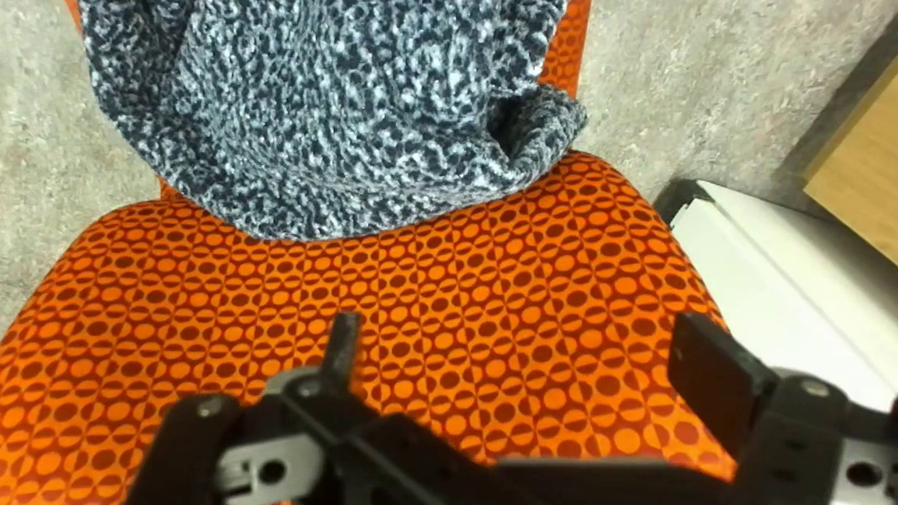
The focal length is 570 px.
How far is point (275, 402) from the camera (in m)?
0.115
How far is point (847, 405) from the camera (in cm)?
11.1
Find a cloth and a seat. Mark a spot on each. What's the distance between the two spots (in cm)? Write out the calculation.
Cloth: at (328, 102), depth: about 36.9 cm
Seat: at (519, 296), depth: about 38.0 cm
Gap across the image: about 17.8 cm
Depth gap = 38.0 - 36.9 = 1.1 cm
Straight-line distance = sqrt(gap across the image^2 + depth gap^2) = sqrt(17.8^2 + 1.1^2) = 17.8 cm
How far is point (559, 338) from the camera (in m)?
0.351
